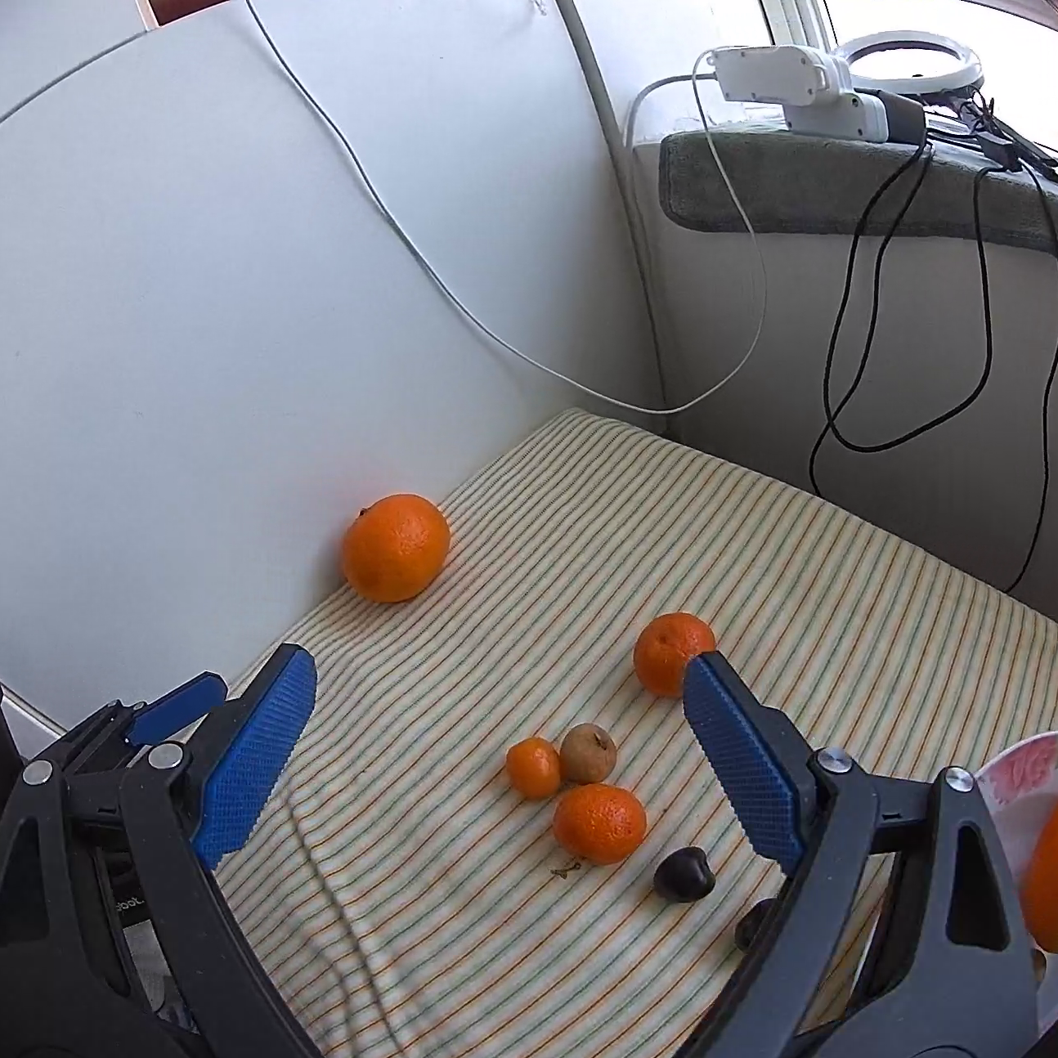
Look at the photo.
How far apart are the brown fruit at (589, 753) and the big orange at (396, 546) in real space, point to point?

6.2 inches.

Planning a pinch grasp on the big orange: how wide is it?

2.9 inches.

When you look at this picture and think about how far things are from the camera, which would you say is nearer, the big orange or the small mandarin?

The small mandarin.

